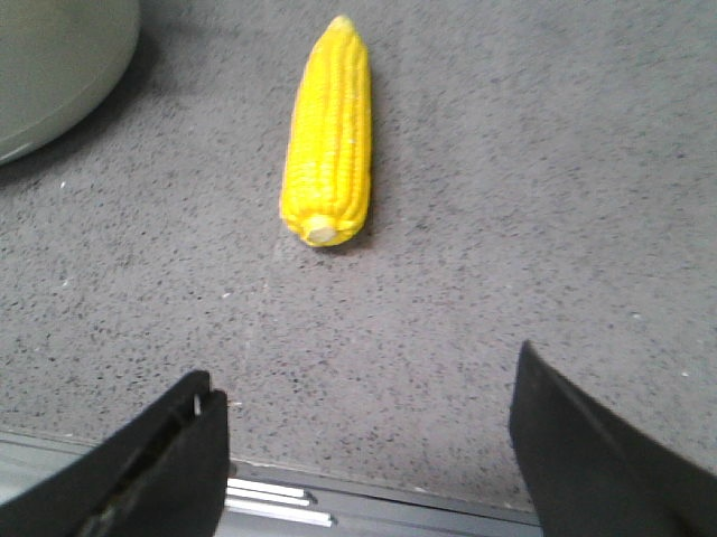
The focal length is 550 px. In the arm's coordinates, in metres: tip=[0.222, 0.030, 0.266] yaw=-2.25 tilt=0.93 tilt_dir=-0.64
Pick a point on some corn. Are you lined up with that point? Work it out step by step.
Corn: pixel (327, 181)
Spot straight below the gripper: (390, 516)
Offset right in the image ≈ -0.024 m
Offset up in the image ≈ 0.153 m
Image right, in the arm's axes = (cos(yaw), sin(yaw)) = (cos(-2.25), sin(-2.25)) = (-0.628, -0.778)
Image up, in the arm's axes = (-sin(yaw), cos(yaw)) = (0.778, -0.628)
Move = offset right · image right + offset up · image up = -0.024 · (-0.628, -0.778) + 0.153 · (0.778, -0.628) = (0.134, -0.077) m
Target = tip + move = (0.222, 0.030) + (0.134, -0.077) = (0.356, -0.047) m
Distance to move = √(0.134² + (-0.077)²) = 0.155 m
Lined up (within 0.02 m)? 0.155 ≥ 0.02, so no
